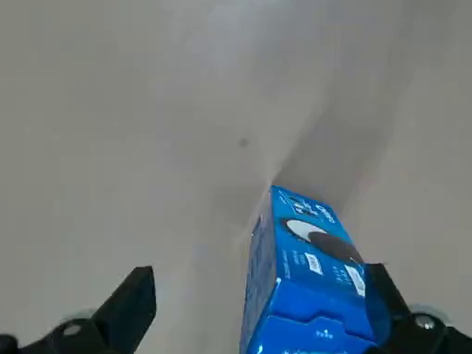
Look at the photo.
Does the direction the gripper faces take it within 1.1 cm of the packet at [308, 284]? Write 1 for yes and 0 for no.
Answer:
0
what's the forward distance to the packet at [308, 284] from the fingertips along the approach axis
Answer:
0.005 m ahead.
